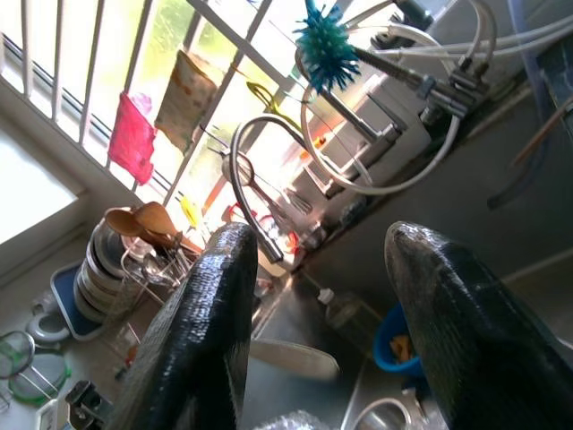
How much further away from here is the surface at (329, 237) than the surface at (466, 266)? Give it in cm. 62.9 cm.
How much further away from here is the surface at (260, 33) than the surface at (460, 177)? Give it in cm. 12.6 cm.
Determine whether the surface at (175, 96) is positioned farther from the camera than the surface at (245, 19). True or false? True.
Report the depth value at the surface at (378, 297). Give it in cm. 70.9 cm.
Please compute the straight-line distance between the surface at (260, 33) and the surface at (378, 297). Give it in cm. 54.8 cm.
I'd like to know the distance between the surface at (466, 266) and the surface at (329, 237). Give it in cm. 63.3 cm.
